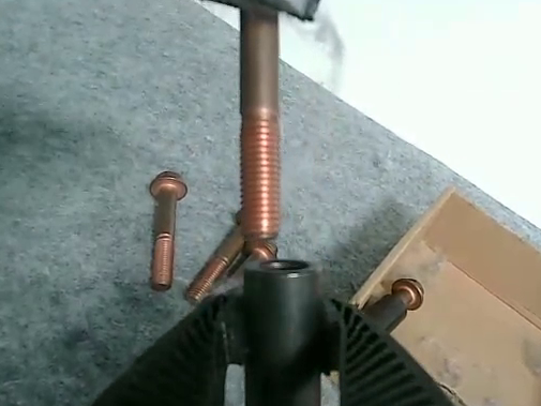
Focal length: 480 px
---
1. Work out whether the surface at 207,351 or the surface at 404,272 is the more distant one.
The surface at 404,272.
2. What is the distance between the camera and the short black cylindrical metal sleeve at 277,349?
Roughly 11.1 centimeters.
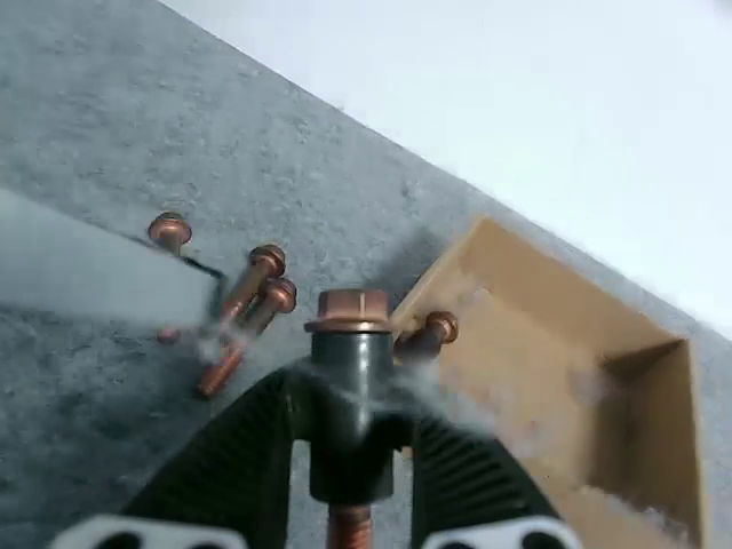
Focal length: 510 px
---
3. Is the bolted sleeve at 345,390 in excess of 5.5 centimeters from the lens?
Yes.
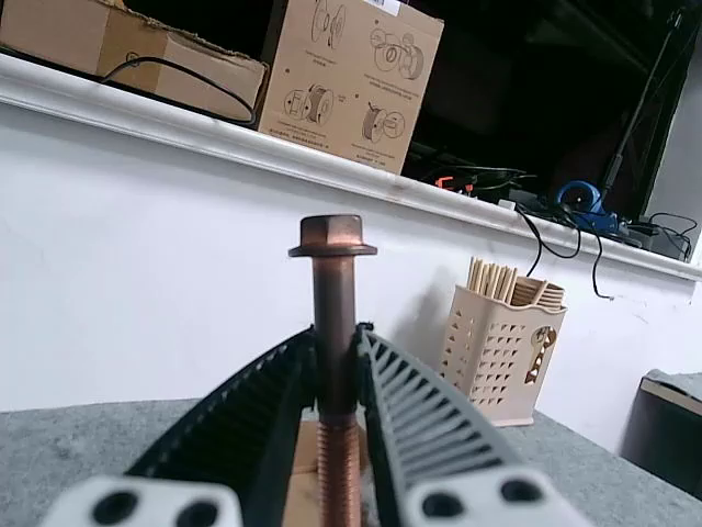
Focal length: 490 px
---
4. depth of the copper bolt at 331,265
Roughly 11.4 centimeters.
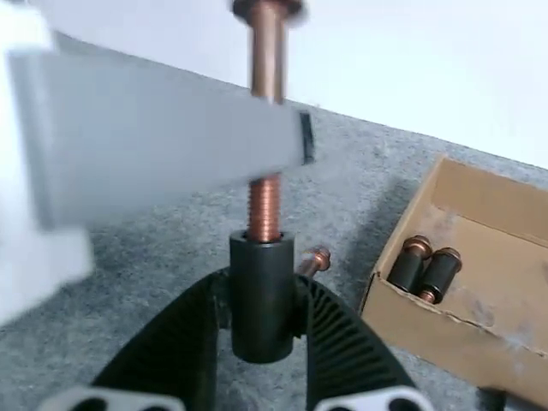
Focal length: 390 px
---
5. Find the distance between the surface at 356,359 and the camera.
Roughly 8.8 centimeters.
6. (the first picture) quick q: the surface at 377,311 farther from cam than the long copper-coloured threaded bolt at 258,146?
Yes.
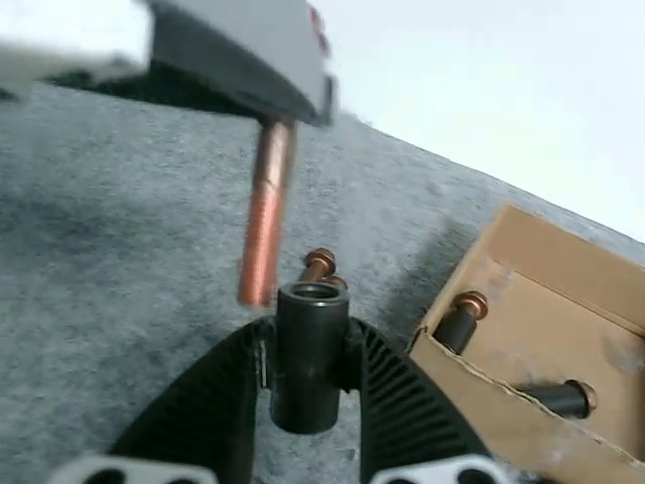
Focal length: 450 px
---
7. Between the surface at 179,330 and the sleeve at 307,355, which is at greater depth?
The surface at 179,330.
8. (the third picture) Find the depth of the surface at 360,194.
Roughly 59.0 centimeters.
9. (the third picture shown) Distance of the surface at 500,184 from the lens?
Roughly 71.4 centimeters.
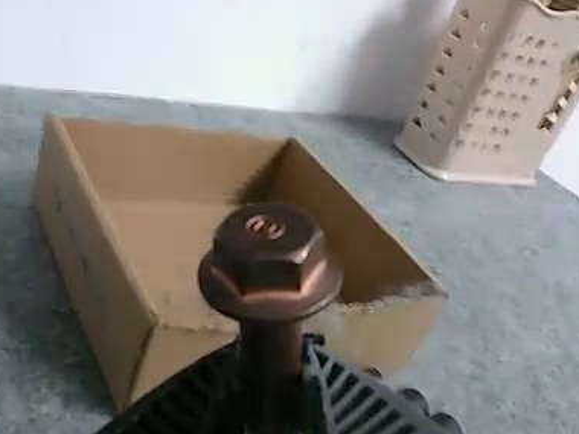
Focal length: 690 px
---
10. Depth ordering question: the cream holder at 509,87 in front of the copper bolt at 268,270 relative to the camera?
No.
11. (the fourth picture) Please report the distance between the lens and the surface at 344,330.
Roughly 9.7 centimeters.
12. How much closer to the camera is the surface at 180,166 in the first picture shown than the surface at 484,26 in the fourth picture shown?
6.8 centimeters.
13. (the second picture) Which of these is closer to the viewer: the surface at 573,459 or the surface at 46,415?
The surface at 46,415.
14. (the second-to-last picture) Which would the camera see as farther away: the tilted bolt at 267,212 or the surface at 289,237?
The surface at 289,237.
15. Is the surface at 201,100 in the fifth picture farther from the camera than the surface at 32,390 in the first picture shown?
No.
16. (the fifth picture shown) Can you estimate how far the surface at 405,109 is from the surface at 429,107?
Roughly 2.7 centimeters.
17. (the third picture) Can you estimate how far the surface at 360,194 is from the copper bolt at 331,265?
Roughly 48.3 centimeters.
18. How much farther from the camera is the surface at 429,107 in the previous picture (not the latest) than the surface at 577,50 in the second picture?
6.5 centimeters.
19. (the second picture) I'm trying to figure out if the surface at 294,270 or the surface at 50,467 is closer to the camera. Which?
The surface at 50,467.
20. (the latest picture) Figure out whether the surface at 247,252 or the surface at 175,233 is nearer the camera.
The surface at 247,252.
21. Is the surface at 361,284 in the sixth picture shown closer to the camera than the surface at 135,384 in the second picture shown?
No.
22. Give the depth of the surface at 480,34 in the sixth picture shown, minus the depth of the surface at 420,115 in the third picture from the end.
11.8 centimeters.
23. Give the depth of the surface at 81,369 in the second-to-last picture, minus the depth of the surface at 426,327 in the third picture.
-50.6 centimeters.
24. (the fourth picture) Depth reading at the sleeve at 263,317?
Roughly 10.9 centimeters.
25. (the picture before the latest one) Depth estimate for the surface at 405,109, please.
Roughly 48.8 centimeters.
